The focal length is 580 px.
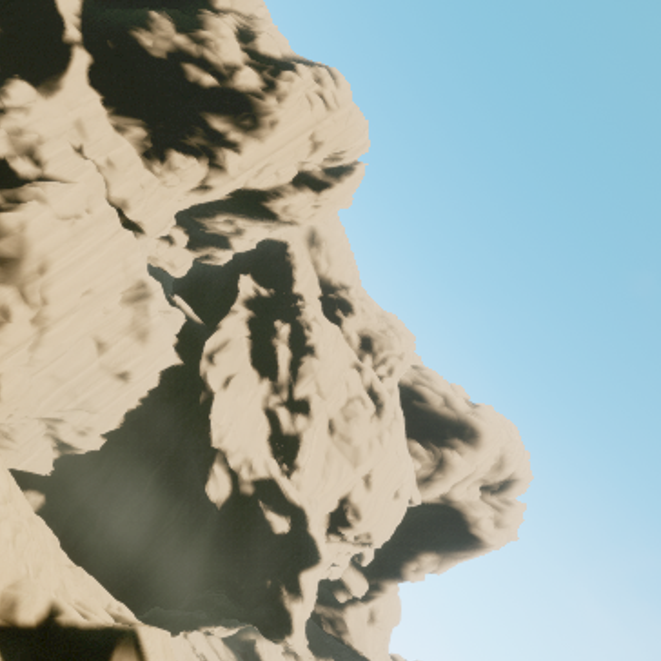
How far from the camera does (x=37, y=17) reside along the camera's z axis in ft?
106

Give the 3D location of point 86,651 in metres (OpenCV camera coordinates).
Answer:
(-3.44, 4.45, 8.04)

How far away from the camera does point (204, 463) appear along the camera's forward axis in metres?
41.5

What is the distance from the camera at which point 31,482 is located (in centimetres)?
3655

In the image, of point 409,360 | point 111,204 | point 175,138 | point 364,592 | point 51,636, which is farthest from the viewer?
point 364,592

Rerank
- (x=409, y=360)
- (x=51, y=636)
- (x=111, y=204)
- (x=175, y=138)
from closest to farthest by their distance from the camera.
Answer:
(x=51, y=636) → (x=111, y=204) → (x=175, y=138) → (x=409, y=360)

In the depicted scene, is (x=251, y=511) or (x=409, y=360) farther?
(x=409, y=360)

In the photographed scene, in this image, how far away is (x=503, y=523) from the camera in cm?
8275

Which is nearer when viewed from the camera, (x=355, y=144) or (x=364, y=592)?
(x=355, y=144)

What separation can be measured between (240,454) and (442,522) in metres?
46.1

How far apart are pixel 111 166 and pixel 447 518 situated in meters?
64.3

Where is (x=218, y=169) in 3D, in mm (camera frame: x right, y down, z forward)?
(-7597, -10814, 37594)

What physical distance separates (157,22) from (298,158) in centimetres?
1334

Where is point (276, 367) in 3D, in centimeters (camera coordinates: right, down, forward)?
(-495, 311, 5081)

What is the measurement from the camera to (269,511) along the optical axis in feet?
136

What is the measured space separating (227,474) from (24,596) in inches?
1355

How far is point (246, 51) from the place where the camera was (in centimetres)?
3803

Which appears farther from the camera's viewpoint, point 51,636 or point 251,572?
point 251,572

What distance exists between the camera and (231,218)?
4706cm

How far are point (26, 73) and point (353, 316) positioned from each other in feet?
136

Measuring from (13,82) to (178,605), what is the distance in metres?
37.2

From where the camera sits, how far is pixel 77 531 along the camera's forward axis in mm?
37353

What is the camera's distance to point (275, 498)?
43212 mm
